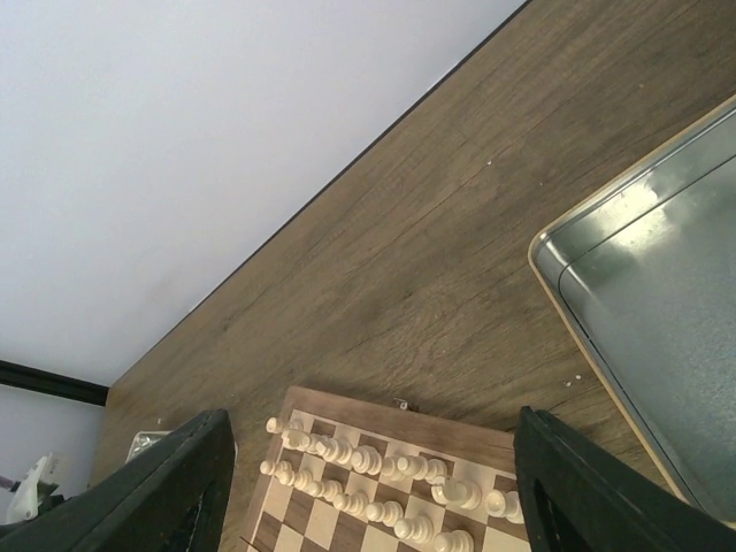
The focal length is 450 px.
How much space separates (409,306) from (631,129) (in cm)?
23.3

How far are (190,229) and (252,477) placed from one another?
0.374m

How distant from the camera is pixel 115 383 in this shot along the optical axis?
862 millimetres

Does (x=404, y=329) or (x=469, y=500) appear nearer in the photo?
(x=469, y=500)

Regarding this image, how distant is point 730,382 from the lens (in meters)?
0.242

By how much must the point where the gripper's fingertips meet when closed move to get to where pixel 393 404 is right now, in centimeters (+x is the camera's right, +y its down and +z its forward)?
(2.3, 7.7, 29.4)

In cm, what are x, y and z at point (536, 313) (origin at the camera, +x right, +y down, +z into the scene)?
(12.8, 2.8, 33.6)

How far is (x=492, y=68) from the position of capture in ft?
1.612

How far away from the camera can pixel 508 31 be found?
1.636 ft

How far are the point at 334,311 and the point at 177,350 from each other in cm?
36.7

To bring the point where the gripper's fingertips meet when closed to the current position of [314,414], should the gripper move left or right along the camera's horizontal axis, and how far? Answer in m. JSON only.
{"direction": "left", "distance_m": 0.049}

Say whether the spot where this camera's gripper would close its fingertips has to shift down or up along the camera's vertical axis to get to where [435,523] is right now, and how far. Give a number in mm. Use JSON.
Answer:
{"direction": "down", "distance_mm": 129}

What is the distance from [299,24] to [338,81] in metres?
0.079

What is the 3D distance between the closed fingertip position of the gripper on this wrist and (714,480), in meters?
0.235

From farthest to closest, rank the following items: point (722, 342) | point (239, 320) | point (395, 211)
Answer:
point (239, 320) → point (395, 211) → point (722, 342)

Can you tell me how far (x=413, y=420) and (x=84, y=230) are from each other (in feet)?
1.829

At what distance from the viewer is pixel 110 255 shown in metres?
0.676

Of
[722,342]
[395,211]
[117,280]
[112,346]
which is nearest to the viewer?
[722,342]

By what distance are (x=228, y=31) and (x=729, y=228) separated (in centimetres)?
49.9

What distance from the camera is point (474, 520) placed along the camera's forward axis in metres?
0.279

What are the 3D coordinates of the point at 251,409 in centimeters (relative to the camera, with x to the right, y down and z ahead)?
(-13.5, 15.8, 52.7)

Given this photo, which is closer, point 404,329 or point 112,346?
point 404,329

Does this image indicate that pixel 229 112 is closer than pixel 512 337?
No

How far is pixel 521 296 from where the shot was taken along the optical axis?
13.82 inches

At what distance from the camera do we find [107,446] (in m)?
0.758

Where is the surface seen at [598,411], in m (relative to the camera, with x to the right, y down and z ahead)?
(0.147, 0.085, 0.280)

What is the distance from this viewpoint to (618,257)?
1.017 feet
